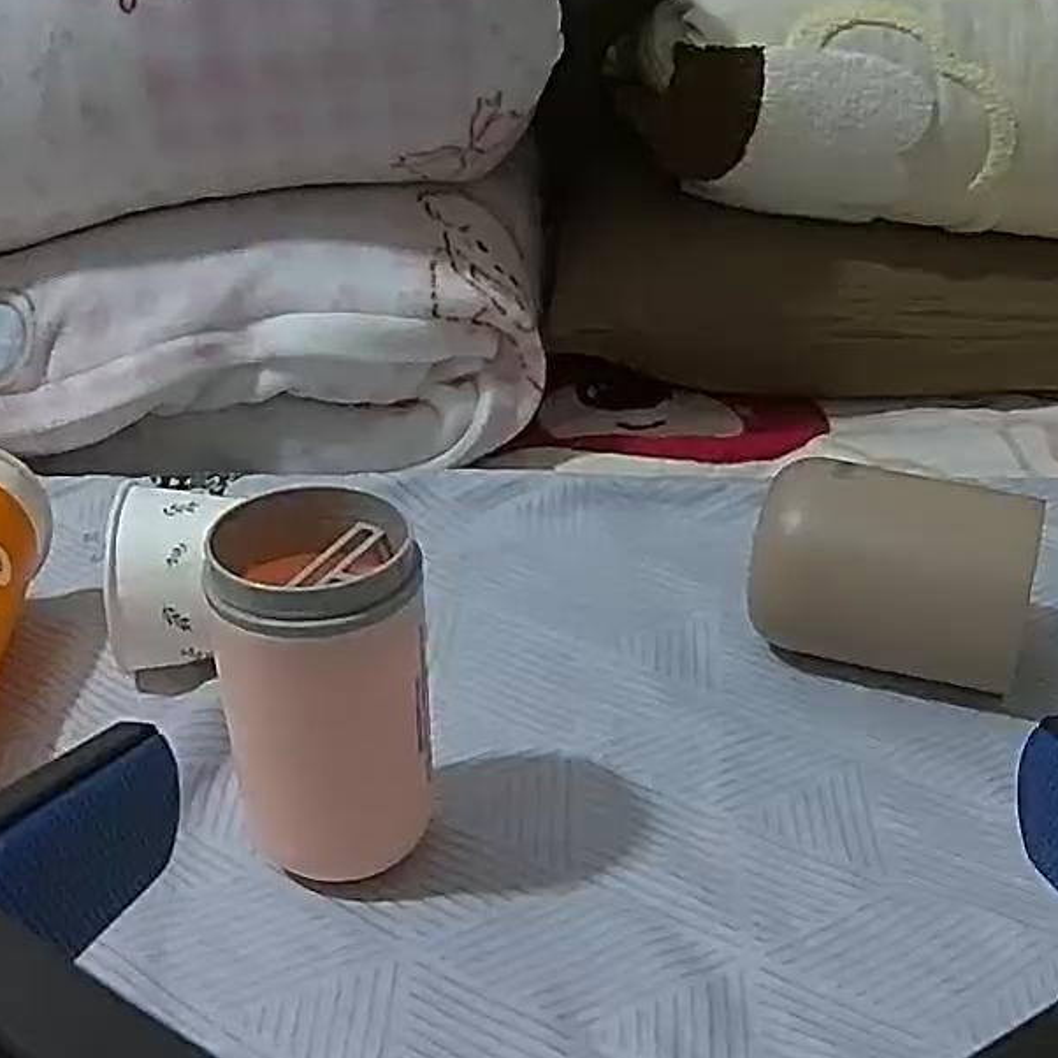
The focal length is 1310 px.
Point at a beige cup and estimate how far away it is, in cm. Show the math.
Pixel: (315, 631)
Endpoints: (219, 690), (426, 678)
Size in the image = √((426 − 219)² + (690 − 678)²) = 207 px
Real size ≈ 5.9 cm
Distance from the camera = focal length × real size ÷ size in the image = 1310 × 5.9 ÷ 207 = 37.3 cm
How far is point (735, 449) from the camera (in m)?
0.707
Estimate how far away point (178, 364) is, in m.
0.592
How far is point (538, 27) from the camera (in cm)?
59.8
